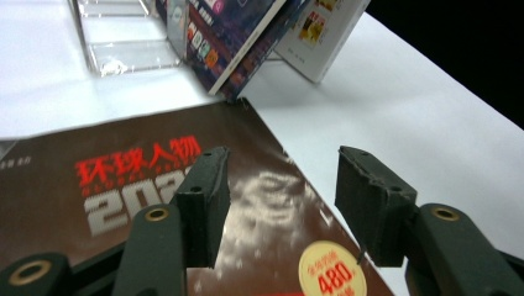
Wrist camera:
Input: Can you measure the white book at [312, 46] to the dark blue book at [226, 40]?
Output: Measured point to point, the white book at [312, 46] and the dark blue book at [226, 40] are 10.8cm apart.
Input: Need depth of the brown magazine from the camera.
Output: As far as I can tell, the brown magazine is 15.4cm from the camera.
